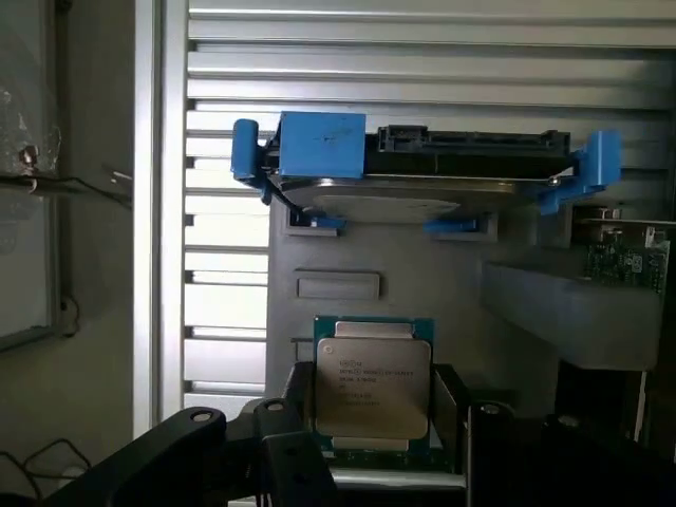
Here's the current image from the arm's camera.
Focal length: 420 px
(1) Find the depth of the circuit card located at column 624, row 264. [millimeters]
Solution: 221
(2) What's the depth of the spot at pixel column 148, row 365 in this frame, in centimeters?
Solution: 29.4
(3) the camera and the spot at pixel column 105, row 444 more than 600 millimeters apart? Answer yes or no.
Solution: yes
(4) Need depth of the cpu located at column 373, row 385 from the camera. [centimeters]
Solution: 13.8
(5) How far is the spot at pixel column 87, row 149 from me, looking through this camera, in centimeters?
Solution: 109.8
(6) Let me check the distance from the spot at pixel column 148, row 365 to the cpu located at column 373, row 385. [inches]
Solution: 8.5
